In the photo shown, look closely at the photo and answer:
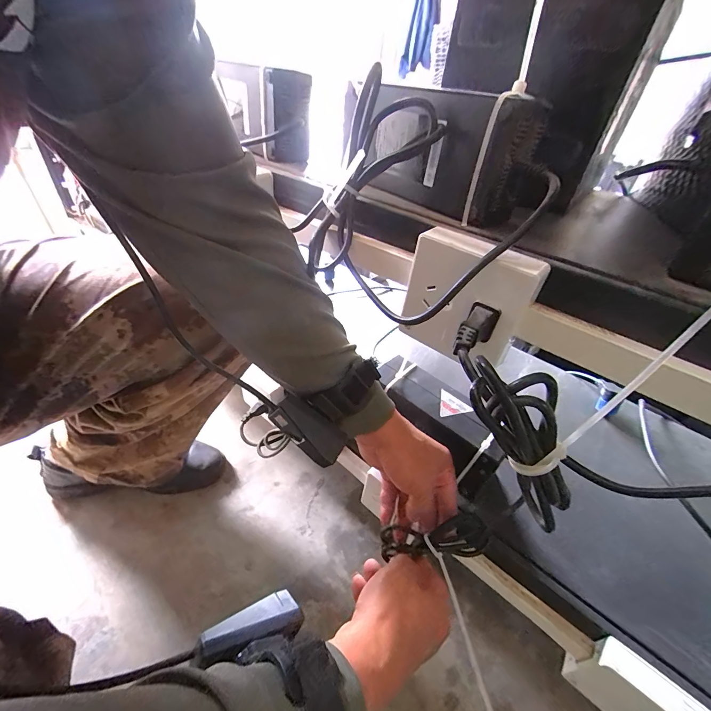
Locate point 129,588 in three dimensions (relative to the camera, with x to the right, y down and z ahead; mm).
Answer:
(-304, 313, 442)

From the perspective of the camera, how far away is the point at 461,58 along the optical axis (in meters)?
0.300

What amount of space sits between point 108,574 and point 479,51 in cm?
73.9

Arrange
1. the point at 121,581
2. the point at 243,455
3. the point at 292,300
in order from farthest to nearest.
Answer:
1. the point at 243,455
2. the point at 121,581
3. the point at 292,300

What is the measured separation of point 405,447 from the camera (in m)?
0.320

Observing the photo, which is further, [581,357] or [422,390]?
[422,390]

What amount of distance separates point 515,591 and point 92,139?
20.78 inches

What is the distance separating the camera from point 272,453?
0.483 metres

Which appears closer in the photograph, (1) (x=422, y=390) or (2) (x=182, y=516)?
(1) (x=422, y=390)

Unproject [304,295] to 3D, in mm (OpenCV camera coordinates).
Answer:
(-41, -49, 265)

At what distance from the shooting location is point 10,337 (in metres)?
0.282

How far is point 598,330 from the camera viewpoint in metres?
0.204

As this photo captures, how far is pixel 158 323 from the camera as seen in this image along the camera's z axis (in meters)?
0.291

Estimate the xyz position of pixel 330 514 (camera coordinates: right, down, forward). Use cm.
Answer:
(-4.2, 26.4, 54.8)

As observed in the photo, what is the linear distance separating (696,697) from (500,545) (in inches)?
6.87

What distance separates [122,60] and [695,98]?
556mm

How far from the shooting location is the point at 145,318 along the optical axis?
28.9 cm

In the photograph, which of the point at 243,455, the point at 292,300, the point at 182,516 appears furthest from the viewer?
the point at 243,455

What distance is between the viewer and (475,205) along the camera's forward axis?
247 millimetres

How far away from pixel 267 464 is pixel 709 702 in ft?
1.872

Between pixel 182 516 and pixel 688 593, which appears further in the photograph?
pixel 182 516

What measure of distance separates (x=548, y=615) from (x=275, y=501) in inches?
15.75

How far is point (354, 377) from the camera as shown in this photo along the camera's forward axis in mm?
299
